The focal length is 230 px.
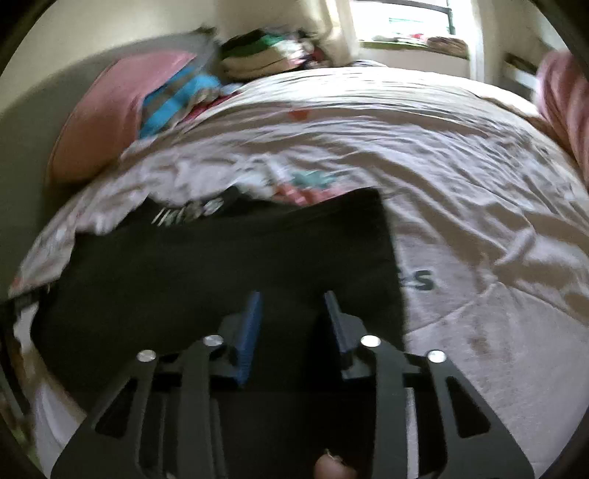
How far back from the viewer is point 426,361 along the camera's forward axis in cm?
6.3

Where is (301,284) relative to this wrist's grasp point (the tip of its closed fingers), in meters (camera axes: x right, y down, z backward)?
(0.005, -0.009, -0.014)

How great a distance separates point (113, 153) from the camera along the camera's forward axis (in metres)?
0.451

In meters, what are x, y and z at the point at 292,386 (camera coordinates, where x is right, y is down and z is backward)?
(0.000, 0.075, -0.100)

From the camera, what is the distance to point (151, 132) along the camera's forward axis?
0.490 m

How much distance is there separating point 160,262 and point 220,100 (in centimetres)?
90.5

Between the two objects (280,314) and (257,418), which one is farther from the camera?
(280,314)

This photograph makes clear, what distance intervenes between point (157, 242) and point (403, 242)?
0.224 m

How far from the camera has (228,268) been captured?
0.528 ft

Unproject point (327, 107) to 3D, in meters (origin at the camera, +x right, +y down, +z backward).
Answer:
(0.069, -0.268, -0.390)

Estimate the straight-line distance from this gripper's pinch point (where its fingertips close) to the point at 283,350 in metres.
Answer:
0.028

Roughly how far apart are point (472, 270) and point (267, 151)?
11.66 inches

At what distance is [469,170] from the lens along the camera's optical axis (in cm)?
19.4

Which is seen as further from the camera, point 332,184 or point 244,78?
point 244,78

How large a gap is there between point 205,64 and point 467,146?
1557mm

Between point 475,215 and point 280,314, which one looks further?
point 475,215

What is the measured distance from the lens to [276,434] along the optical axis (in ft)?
0.267

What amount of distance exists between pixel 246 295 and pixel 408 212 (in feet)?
0.484

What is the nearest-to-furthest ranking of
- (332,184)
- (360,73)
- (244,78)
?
1. (332,184)
2. (360,73)
3. (244,78)

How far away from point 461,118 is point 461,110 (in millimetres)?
116

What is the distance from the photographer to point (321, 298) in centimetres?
13.4

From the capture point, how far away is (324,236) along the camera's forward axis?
0.536 ft

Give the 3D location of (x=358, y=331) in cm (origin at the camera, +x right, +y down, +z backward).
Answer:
(2.8, 3.8, -8.8)

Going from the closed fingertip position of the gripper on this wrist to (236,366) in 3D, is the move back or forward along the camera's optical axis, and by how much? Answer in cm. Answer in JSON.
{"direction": "back", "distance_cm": 6.0}

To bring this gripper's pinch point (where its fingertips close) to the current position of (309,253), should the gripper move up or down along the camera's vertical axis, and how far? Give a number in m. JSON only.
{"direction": "up", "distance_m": 0.028}

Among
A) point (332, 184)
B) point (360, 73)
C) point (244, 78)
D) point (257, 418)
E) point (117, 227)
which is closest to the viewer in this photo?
point (257, 418)

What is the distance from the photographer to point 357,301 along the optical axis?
0.420ft
